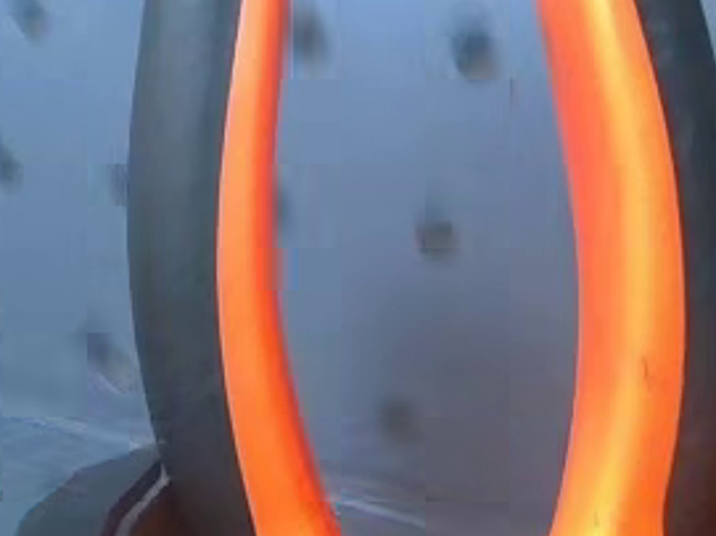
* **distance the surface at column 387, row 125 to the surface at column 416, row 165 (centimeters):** 0.6
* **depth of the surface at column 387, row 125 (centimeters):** 13.5
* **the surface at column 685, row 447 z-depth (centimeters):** 8.2
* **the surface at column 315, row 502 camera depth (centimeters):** 8.4
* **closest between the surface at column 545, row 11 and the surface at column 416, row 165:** surface at column 545, row 11
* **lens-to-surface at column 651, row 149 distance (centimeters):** 8.2
